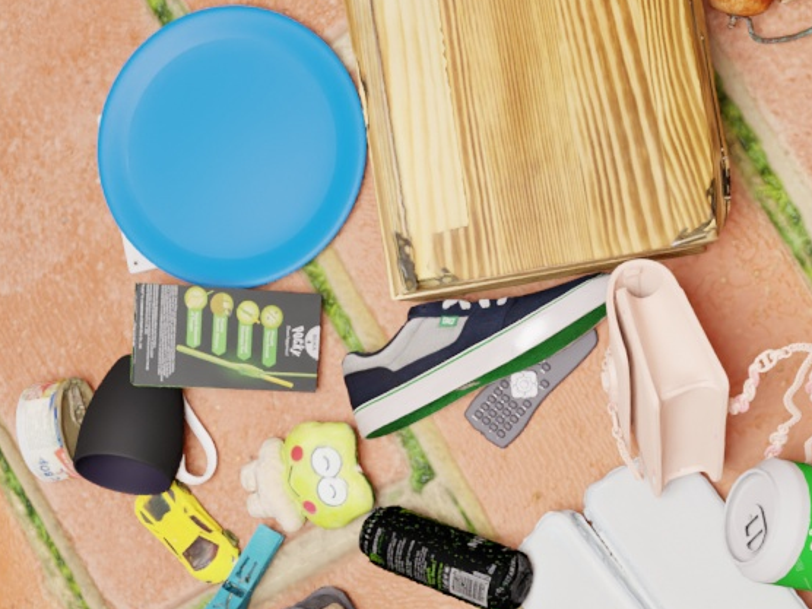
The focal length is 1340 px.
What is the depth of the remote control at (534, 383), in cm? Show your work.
Edge pixels: (484, 437), (592, 329)
Actual size across the line of sight ≈ 12.0 cm
Size in the image = √((592 − 484)² + (437 − 329)²) = 153 px
Depth = focal length × actual size / size in the image = 1340 × 12.0 / 153 = 105.1 cm
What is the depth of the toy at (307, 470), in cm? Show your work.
Edge pixels: (240, 483), (370, 483)
Actual size across the line of sight ≈ 10.6 cm
Size in the image = 370 − 240 = 130 px
Depth = focal length × actual size / size in the image = 1340 × 10.6 / 130 = 109.3 cm
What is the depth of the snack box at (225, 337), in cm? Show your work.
Edge pixels: (133, 333), (321, 344)
Actual size across the line of sight ≈ 15.1 cm
Size in the image = √((321 − 133)² + (344 − 333)²) = 188 px
Depth = focal length × actual size / size in the image = 1340 × 15.1 / 188 = 107.6 cm
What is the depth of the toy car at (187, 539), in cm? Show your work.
Edge pixels: (138, 495), (223, 581)
Actual size across the line of sight ≈ 10.3 cm
Size in the image = √((223 − 138)² + (581 − 495)²) = 121 px
Depth = focal length × actual size / size in the image = 1340 × 10.3 / 121 = 114.1 cm
